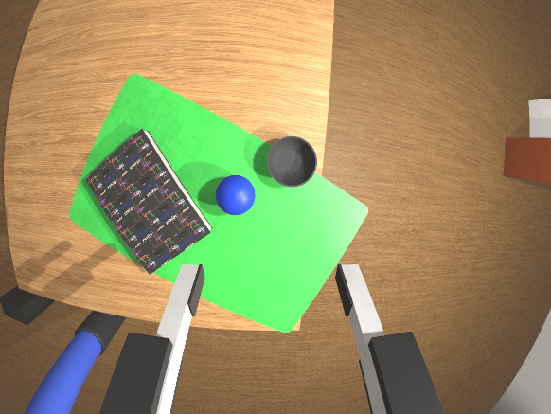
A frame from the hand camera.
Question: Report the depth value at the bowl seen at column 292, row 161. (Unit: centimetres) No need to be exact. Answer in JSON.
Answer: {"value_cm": 45}

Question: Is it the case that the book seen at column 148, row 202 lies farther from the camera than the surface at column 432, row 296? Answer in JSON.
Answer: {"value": false}

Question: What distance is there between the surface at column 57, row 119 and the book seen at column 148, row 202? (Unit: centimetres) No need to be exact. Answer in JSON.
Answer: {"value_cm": 30}

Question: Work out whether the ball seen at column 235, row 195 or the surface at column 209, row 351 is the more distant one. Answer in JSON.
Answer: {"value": "surface at column 209, row 351"}

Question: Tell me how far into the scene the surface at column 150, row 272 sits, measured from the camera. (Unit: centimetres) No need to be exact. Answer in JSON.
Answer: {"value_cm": 42}

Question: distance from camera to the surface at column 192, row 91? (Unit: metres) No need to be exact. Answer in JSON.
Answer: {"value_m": 0.41}

